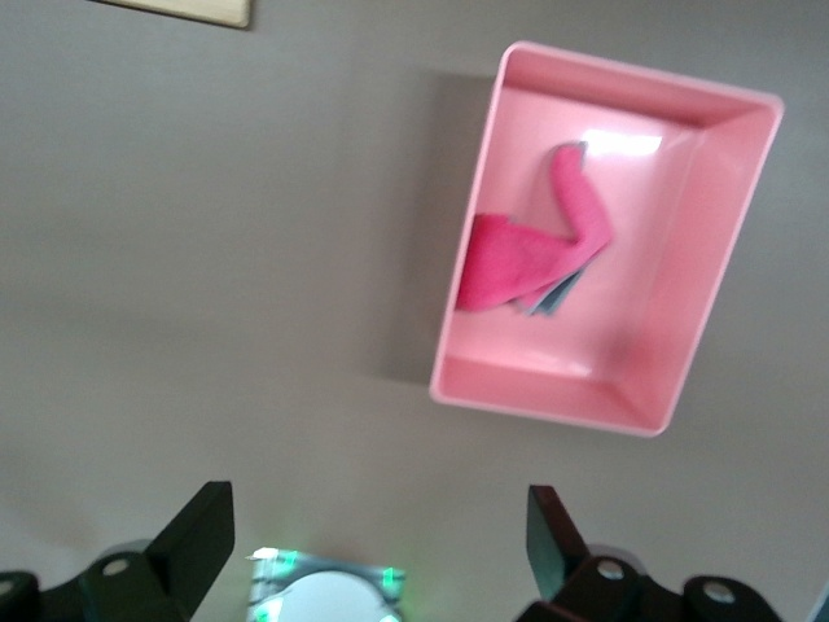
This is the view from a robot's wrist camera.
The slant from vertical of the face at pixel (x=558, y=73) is 7°.
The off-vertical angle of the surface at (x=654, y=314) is 4°.
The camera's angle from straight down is 16°.
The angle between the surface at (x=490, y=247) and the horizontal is 10°.
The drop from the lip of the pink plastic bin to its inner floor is 9.7 centimeters.
